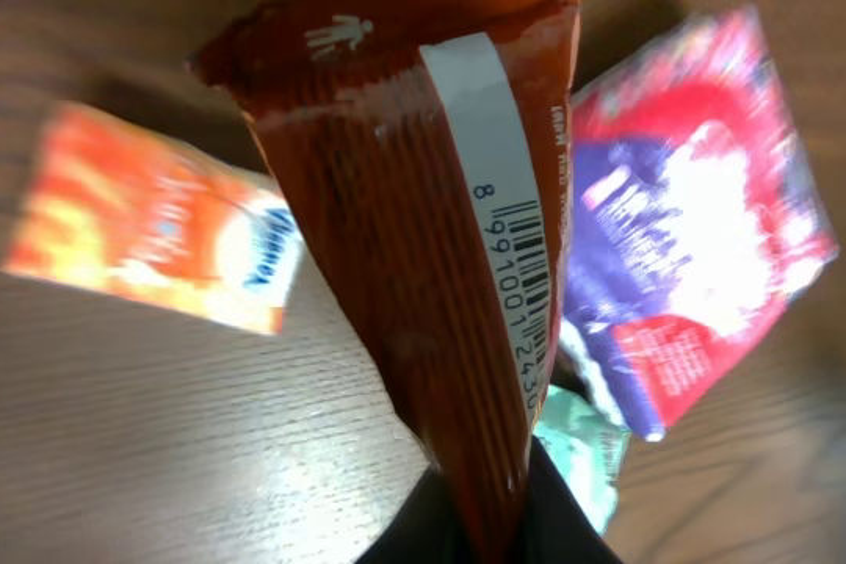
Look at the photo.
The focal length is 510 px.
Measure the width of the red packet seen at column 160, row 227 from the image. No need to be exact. 5 cm
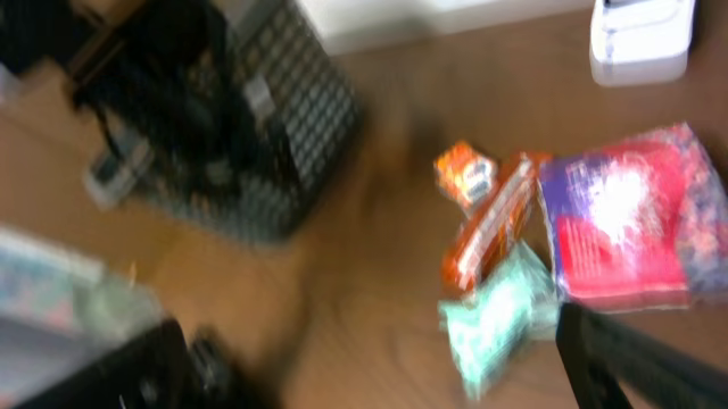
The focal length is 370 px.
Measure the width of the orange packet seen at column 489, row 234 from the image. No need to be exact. 5 cm
